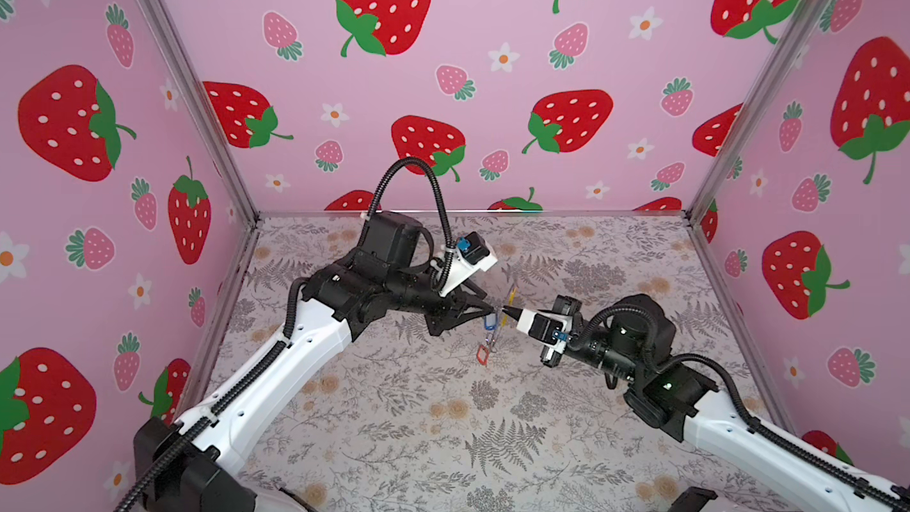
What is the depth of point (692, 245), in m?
1.192
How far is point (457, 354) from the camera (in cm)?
98.4
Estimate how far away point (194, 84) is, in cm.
96.2
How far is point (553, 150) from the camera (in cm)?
113.4
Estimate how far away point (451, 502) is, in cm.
80.4
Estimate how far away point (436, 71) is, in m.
0.983
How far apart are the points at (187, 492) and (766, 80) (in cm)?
118.9
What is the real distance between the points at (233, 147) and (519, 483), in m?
0.963
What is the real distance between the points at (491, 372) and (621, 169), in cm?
61.7
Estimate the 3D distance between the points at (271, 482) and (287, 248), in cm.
55.7
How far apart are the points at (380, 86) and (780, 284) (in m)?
0.933
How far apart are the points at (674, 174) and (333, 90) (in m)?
0.858
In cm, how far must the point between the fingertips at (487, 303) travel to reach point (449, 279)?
13.1
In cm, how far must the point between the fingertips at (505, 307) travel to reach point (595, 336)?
14.0
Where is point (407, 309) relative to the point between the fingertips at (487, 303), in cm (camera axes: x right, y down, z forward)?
-11.5, 0.0, -8.4
